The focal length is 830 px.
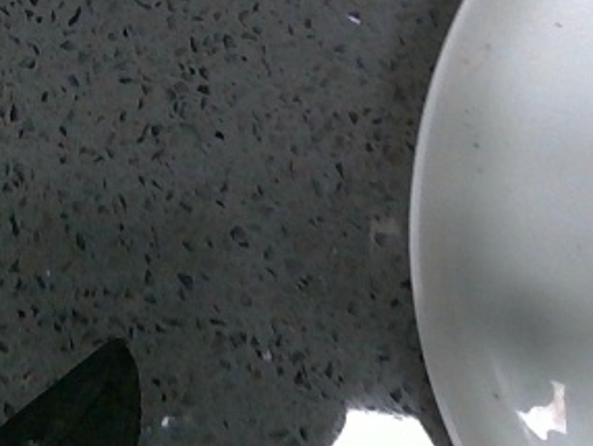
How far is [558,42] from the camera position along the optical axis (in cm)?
16.3

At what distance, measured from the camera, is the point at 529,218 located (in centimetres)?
16.2

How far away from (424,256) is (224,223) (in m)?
0.039

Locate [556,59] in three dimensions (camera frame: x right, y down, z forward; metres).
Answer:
(0.053, -0.033, 0.163)

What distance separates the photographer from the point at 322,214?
16.0cm

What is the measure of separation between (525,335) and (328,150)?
0.054 metres

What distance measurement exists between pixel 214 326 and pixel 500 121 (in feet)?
0.223

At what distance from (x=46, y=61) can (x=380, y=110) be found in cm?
6.3

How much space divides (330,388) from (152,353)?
34mm

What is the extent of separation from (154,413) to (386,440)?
1.73 inches

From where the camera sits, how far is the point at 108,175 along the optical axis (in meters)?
0.158

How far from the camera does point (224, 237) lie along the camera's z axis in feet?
0.521

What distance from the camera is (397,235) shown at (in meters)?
0.161

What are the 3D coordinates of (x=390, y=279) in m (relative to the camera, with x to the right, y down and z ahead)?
(0.019, 0.011, 0.161)

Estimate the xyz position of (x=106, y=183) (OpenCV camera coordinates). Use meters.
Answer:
(-0.034, -0.007, 0.158)

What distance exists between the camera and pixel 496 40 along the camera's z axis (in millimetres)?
154

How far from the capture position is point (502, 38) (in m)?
0.155

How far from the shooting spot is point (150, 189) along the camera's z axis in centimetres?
15.8
